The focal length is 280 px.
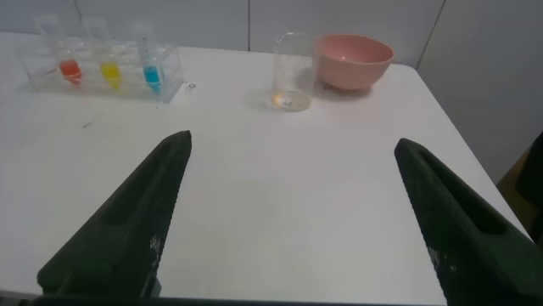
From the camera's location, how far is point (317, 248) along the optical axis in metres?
0.28

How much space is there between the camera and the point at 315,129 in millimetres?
434

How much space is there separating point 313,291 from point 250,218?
0.323ft

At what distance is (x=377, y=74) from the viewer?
1.554 ft

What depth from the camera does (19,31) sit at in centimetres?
67.3

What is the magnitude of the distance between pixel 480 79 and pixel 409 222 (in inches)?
21.75

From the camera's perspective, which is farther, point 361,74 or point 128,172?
point 361,74

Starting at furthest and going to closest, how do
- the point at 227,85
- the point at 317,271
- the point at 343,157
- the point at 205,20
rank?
1. the point at 205,20
2. the point at 227,85
3. the point at 343,157
4. the point at 317,271

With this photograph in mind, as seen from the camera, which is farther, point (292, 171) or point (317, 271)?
point (292, 171)

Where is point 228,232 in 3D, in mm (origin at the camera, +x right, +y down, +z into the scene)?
(-43, 80, 288)

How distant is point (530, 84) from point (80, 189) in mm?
931

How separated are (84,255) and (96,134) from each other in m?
0.40

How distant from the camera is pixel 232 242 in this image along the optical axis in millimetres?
280

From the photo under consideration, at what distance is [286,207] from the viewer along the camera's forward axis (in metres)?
0.32

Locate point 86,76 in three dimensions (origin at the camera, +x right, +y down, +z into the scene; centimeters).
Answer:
(-32.1, -14.0, 47.9)

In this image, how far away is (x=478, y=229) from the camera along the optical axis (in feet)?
0.25

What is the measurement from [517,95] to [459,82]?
0.15 m

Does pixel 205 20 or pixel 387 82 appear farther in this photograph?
pixel 205 20

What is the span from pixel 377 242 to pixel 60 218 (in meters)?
0.34

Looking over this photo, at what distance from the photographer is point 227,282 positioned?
0.817 feet

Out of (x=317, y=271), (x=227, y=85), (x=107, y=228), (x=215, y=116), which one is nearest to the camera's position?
(x=107, y=228)

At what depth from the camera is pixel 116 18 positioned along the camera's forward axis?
2.082 feet

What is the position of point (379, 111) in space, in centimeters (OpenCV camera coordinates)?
(19.3, -7.8, 48.3)
